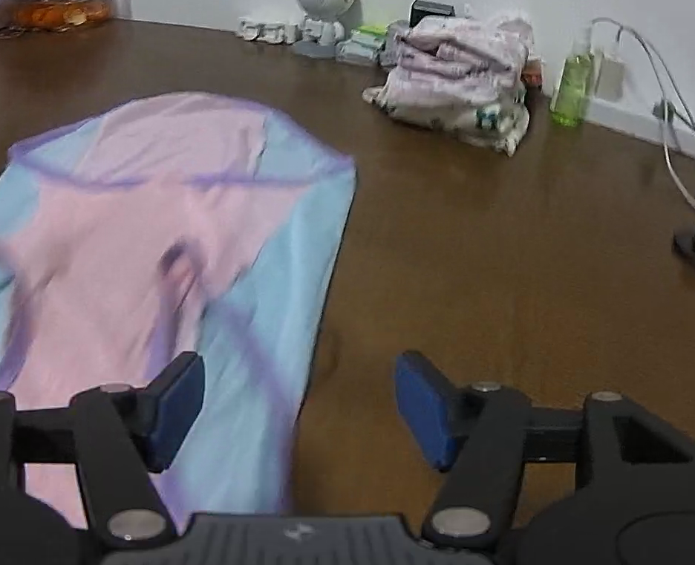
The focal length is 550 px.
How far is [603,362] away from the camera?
12.43 inches

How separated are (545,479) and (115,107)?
54.4 cm

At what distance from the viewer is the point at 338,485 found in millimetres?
239

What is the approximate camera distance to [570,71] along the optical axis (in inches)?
23.68

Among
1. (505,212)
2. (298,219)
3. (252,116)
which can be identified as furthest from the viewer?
(252,116)

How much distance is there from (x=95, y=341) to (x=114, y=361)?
0.062 ft

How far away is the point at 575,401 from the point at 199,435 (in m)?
0.200

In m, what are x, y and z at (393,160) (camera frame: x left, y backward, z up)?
(-0.043, -0.495, 0.110)

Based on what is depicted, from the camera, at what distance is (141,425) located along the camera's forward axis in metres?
0.088

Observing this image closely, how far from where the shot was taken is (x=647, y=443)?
0.251 feet

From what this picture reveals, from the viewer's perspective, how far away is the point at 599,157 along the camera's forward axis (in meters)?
0.563

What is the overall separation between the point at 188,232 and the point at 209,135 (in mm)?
167

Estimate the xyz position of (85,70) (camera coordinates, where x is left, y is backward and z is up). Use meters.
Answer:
(0.348, -0.641, 0.279)

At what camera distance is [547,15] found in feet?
2.119

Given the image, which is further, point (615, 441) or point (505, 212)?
point (505, 212)

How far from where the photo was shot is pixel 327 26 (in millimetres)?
731

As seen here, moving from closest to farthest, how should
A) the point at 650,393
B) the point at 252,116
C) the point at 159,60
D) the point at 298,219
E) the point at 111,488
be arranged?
1. the point at 111,488
2. the point at 650,393
3. the point at 298,219
4. the point at 252,116
5. the point at 159,60

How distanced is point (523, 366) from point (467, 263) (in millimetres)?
98

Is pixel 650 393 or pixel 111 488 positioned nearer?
pixel 111 488

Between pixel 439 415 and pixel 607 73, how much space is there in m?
0.670

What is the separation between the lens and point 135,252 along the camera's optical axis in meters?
0.344

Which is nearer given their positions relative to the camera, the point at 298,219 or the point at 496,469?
the point at 496,469

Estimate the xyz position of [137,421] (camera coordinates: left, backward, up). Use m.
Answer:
(0.036, -0.089, -0.025)
